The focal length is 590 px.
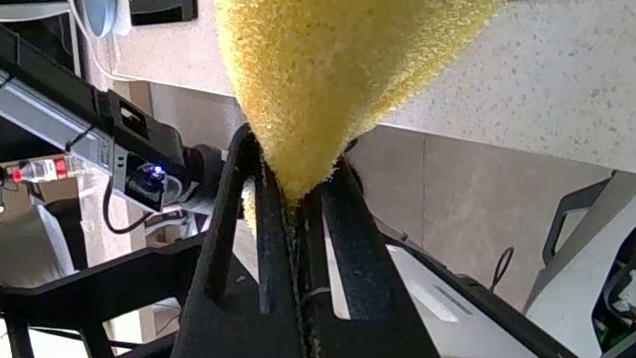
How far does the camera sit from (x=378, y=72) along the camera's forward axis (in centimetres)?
9.2

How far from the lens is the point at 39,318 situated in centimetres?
33.6

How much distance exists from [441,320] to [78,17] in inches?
48.21

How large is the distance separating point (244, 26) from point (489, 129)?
1.288 feet

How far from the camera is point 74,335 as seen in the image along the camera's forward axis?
0.353m

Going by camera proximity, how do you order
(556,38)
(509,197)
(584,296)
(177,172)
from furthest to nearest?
(509,197) > (584,296) > (177,172) > (556,38)

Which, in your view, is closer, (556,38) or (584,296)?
(556,38)

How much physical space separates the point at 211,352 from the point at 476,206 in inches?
66.77

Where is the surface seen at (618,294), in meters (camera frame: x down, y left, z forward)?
(0.205, -0.527, 1.140)

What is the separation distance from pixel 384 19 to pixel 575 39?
345mm

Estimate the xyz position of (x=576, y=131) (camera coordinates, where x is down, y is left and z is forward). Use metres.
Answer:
(-0.031, -0.162, 0.401)

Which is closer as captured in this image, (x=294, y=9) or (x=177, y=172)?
(x=294, y=9)

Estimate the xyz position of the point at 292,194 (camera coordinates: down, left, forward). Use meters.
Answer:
(0.003, 0.005, 0.109)

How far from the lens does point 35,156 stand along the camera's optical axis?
1.602 m

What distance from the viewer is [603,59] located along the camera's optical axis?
14.91 inches

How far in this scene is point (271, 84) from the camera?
94 millimetres

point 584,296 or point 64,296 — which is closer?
point 64,296

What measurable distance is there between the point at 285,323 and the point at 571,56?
364mm

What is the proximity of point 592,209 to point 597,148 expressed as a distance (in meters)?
0.820

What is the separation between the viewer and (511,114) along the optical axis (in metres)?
0.439

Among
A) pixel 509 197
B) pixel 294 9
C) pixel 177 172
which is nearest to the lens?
pixel 294 9

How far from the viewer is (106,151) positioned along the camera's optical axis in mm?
580

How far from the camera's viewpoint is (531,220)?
1.562 meters
